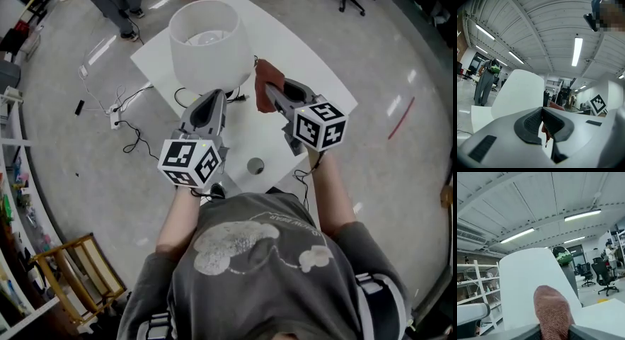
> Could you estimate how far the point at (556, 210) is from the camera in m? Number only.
2.95
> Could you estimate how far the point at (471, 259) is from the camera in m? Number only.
3.26
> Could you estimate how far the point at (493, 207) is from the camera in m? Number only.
2.21
